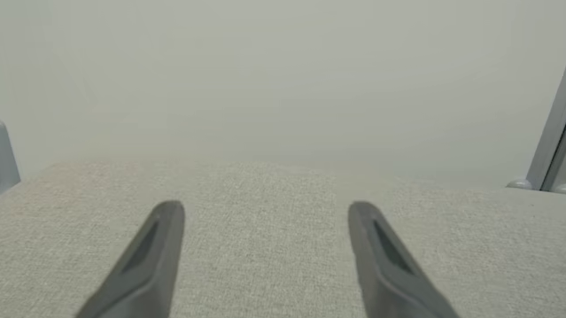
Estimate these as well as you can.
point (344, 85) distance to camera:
27.4 in
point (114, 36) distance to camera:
28.7 in
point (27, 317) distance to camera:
9.7 in
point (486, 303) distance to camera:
10.3 in
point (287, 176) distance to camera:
16.7 in
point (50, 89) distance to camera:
31.4 in
